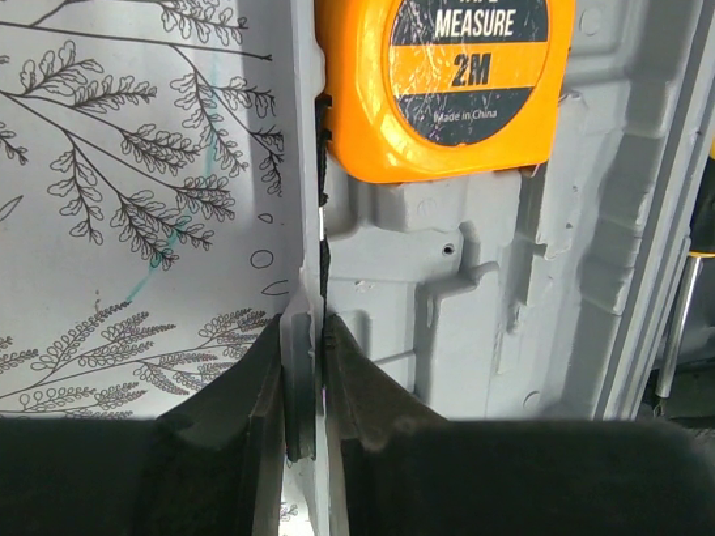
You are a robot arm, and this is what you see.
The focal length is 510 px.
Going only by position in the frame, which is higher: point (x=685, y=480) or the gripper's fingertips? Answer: the gripper's fingertips
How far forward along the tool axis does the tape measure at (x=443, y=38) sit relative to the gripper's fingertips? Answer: 1.9 centimetres
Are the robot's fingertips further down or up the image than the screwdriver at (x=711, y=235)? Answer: down
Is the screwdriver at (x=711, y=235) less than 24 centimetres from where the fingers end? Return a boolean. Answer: true
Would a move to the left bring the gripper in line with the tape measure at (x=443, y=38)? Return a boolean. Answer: false
